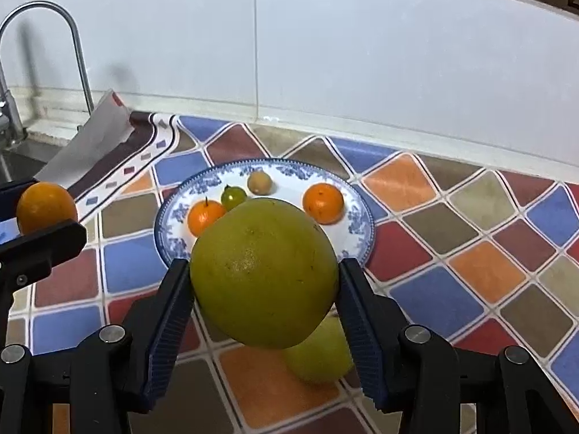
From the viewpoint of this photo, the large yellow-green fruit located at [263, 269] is 9.8 centimetres away.
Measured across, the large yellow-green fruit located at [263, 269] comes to 4.6 centimetres.
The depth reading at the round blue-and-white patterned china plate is 33.4 centimetres.
